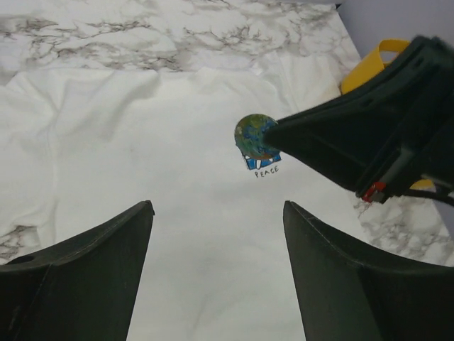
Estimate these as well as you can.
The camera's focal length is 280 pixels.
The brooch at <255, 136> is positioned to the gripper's right.
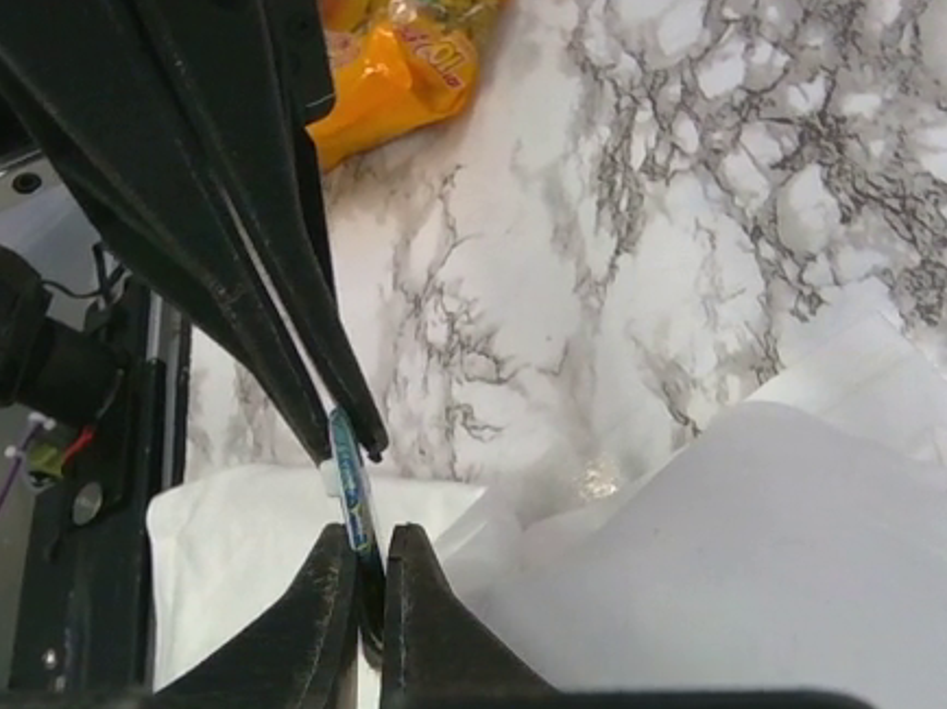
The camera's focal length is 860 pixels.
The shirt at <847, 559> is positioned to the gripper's right.
